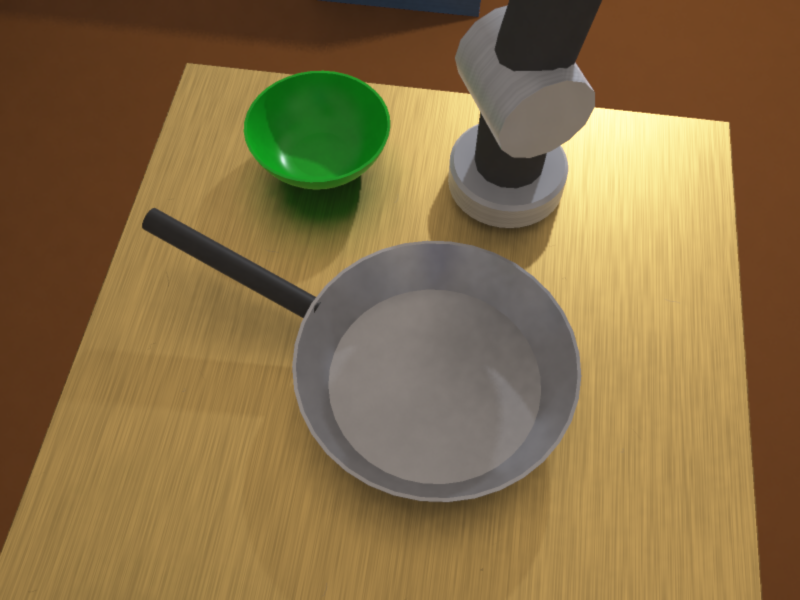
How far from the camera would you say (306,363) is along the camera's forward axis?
0.706 meters

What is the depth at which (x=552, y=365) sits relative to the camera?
0.721m

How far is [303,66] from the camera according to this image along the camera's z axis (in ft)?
7.098

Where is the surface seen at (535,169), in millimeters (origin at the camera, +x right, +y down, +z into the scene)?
(127, -123, 784)

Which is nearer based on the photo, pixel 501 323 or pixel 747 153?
pixel 501 323

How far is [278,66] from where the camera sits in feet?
7.097

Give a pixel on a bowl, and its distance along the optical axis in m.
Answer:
[317, 129], 0.874 m

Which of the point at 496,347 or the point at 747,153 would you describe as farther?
the point at 747,153

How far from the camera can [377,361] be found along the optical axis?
2.426 ft

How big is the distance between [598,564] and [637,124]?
18.33 inches

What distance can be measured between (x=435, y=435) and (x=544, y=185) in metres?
0.266

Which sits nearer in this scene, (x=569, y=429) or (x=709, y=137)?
(x=569, y=429)

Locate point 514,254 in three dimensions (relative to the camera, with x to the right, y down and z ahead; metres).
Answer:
(0.110, -0.044, 0.801)

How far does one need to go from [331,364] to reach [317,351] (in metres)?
0.022

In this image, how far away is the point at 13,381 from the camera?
1.714 m

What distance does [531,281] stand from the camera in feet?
2.414

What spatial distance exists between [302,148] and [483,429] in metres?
0.352

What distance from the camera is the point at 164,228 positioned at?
0.730m
